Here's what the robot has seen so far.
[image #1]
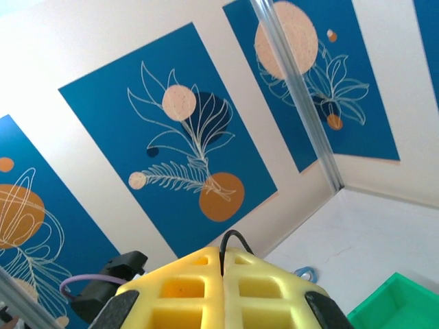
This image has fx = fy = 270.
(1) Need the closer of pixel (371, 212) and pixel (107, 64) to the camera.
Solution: pixel (107, 64)
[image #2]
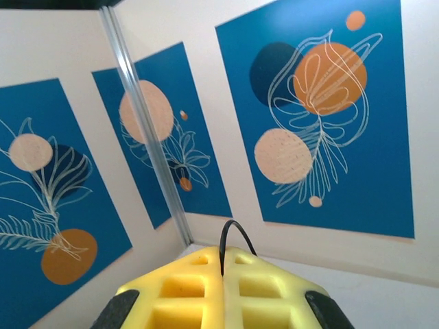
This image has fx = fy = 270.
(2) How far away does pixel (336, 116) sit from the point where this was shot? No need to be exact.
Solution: 25 in
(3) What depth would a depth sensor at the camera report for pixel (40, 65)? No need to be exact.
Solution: 30 in
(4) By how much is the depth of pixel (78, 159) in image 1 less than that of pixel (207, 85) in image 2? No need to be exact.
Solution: 4 in
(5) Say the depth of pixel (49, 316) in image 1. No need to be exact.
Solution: 28 in
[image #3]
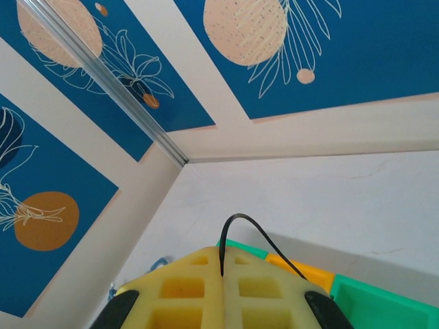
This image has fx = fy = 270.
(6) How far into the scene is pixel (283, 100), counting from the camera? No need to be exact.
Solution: 24 in
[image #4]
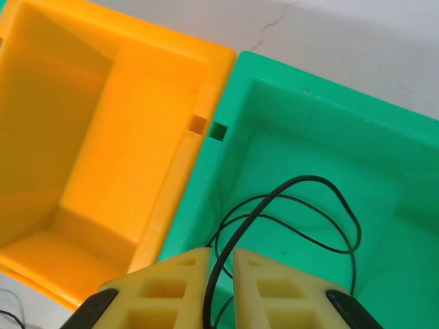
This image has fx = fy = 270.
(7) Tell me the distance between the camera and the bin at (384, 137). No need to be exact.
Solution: 4 in
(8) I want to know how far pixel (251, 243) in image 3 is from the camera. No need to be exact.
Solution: 24 in
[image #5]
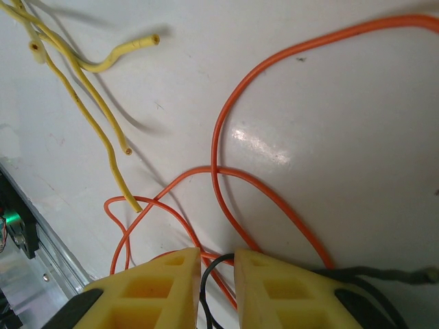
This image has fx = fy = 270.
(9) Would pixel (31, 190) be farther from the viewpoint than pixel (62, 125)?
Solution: yes
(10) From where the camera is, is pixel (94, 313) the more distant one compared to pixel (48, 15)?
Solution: no
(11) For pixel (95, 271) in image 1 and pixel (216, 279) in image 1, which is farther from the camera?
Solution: pixel (95, 271) in image 1
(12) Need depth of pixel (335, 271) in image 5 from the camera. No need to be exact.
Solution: 3 in
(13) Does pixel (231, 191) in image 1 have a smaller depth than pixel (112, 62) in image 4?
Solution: no
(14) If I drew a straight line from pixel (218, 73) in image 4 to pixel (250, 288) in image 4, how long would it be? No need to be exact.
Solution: 3 in
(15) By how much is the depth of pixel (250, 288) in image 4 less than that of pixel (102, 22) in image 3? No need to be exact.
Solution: 24 in
